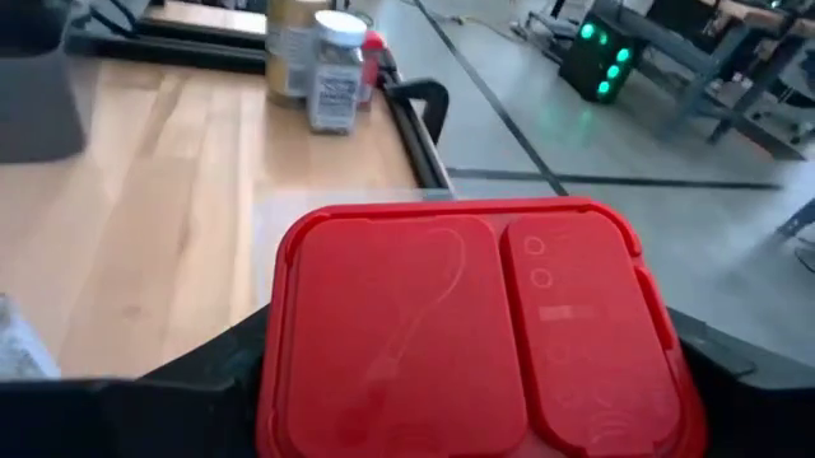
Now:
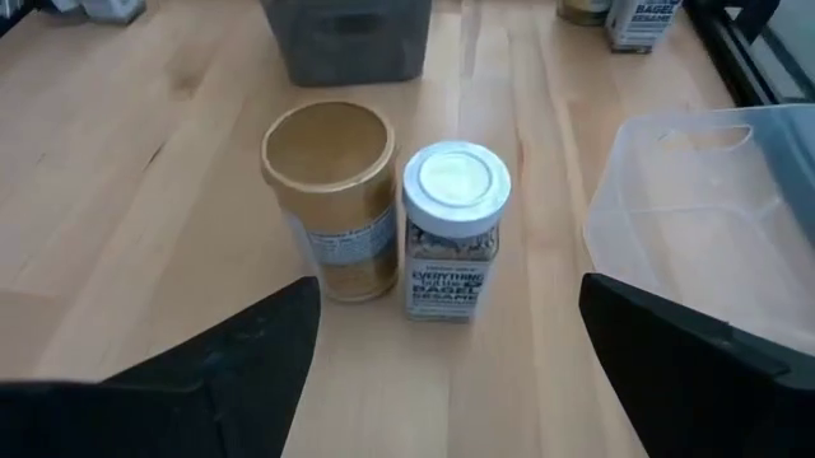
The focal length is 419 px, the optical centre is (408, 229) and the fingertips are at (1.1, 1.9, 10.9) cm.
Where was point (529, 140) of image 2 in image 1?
[199, 225]
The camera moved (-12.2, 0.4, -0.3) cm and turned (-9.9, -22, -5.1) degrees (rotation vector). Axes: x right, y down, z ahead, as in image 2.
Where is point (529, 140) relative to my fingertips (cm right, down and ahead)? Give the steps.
In image 1: (199, 225)
Lens distortion: small
Corrected for the turn = (199, 225) rotated by (9.9, 22, 5.1) degrees = (377, 145)
Disparity in x = 377 - 529 = -152 px
Pixels from centre = 377 - 408 = -31 px
Depth = (focal length · move right - pixels from centre · move ahead) / disparity = (419 · (-12.2) - (-31) · (-0.3)) / (-152) = (-5111.8 - 9.3) / (-152) = -5121.1 / (-152) = 33.7 cm
Right of the camera = (x - centre x) · depth / focal length = (529 - 408) · 33.7 / 419 = 9.7 cm
Down from the camera = (y - centre y) · depth / focal length = (140 - 229) · 33.7 / 419 = -7.2 cm
From the fingertips = (right, down, depth) - fingertips = (9.7, -7.2, 33.7) - (1.1, 1.9, 10.9) = (8.6, -9.1, 22.8) cm
Would closing now pinch that exact spot? no
